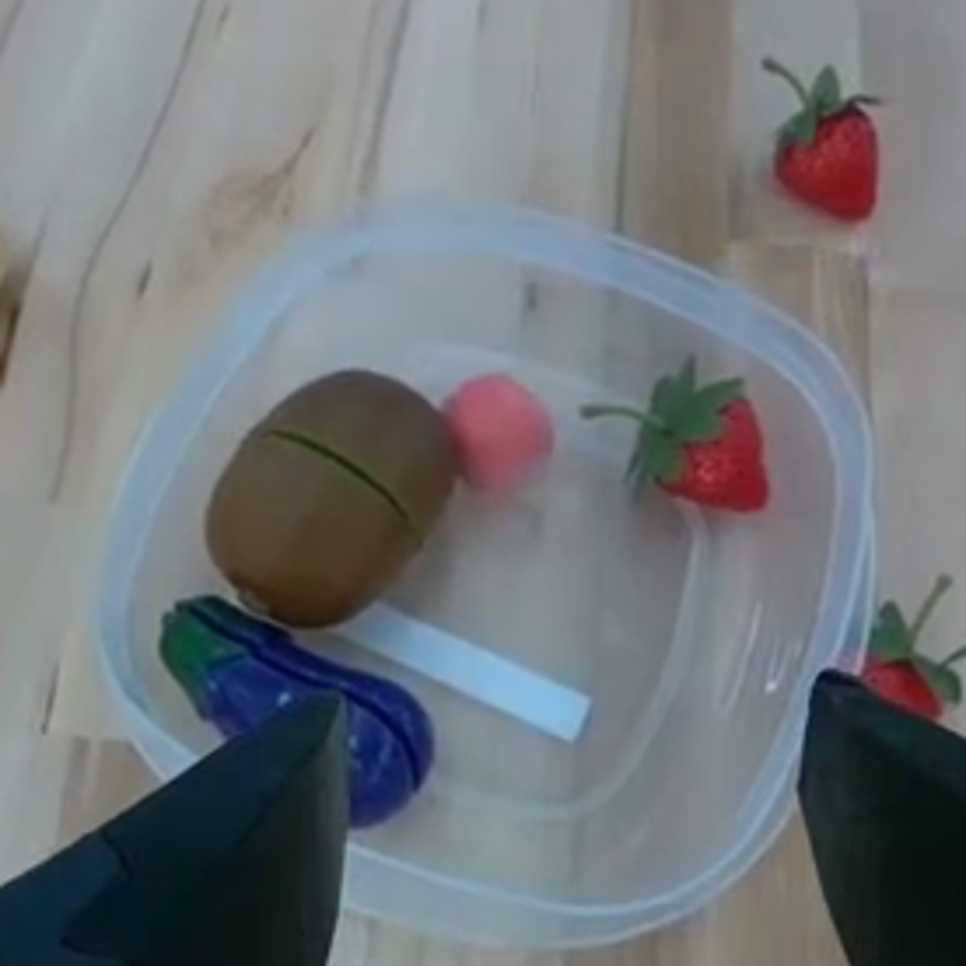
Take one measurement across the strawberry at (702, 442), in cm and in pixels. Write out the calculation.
Actual size: about 3.5 cm
Endpoints: (632, 477), (758, 416)
Size in pixels = sqrt((758 - 632)^2 + (477 - 416)^2) = 140 px
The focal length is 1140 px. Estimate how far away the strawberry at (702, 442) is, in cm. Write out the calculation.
Depth = focal length * actual size / size in pixels = 1140 * 3.5 / 140 = 28.5 cm
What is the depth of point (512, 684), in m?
0.290
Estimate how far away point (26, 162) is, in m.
0.362
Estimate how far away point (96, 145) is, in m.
0.365
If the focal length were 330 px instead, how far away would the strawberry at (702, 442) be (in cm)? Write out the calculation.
Depth = focal length * actual size / size in pixels = 330 * 3.5 / 140 = 8.2 cm
